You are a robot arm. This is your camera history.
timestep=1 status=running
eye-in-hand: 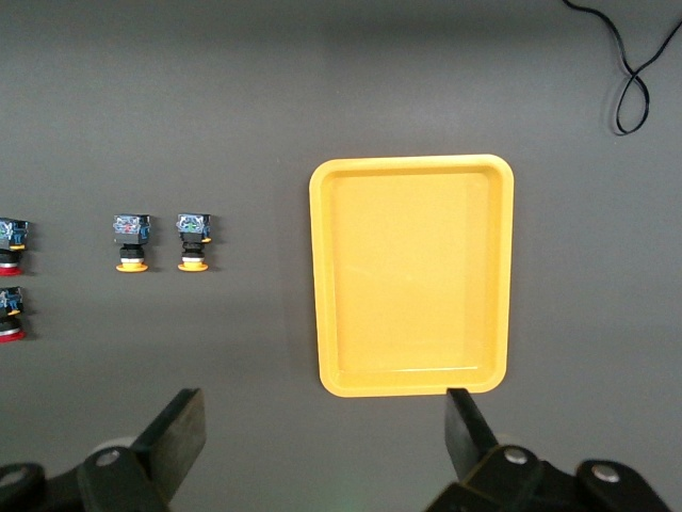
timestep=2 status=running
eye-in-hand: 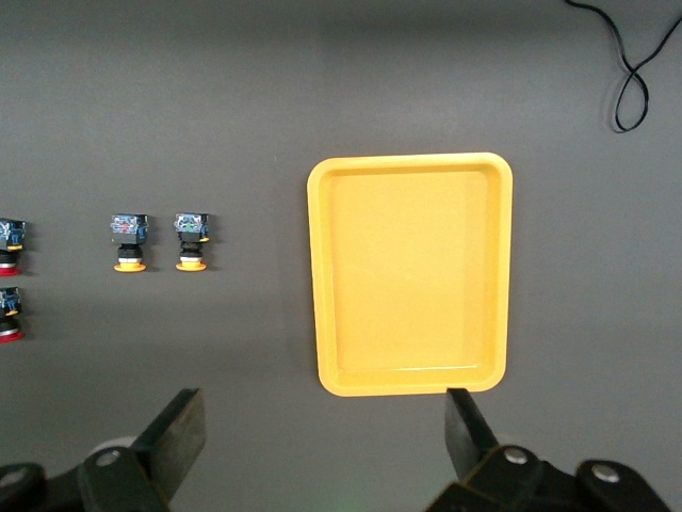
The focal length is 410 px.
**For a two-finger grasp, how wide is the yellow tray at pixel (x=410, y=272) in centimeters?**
26.6

